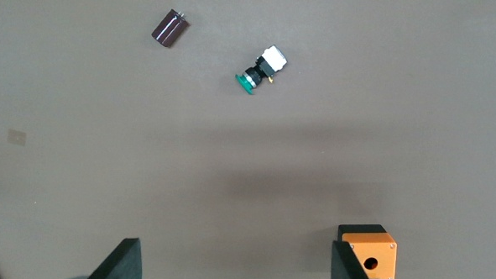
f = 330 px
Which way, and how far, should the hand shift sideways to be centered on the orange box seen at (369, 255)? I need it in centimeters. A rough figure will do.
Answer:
Right 18 cm
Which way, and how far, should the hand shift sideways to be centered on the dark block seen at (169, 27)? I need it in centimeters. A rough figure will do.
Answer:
Left 12 cm
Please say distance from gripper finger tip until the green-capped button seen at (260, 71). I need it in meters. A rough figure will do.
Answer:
~0.36 m
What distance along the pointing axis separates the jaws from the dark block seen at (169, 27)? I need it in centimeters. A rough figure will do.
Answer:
~34 cm
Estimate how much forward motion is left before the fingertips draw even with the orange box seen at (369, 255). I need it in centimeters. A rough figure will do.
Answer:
~32 cm
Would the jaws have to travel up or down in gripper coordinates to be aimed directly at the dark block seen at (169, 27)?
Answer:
Up
